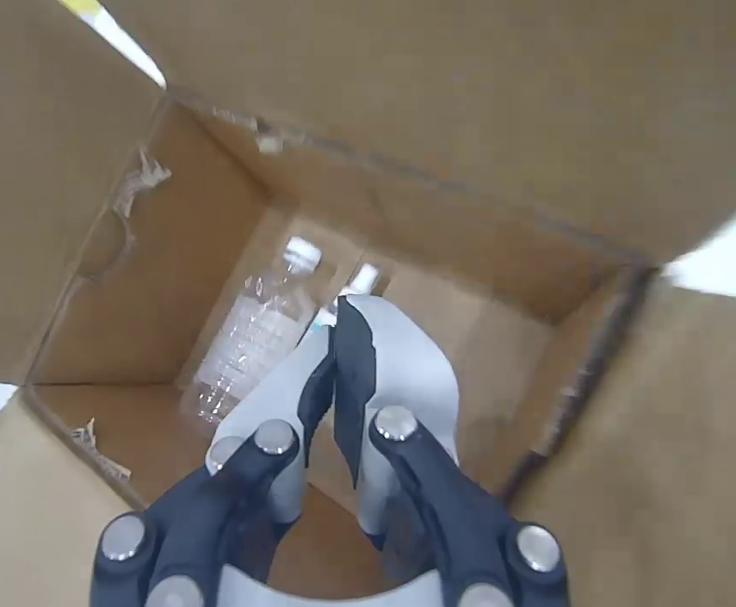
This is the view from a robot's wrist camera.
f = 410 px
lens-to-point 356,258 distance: 38 centimeters.
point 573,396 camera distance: 18 centimeters.
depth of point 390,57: 15 centimeters.
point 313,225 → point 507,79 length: 28 centimeters.
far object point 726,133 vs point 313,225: Point 313,225.
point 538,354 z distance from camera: 33 centimeters.
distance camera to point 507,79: 14 centimeters.
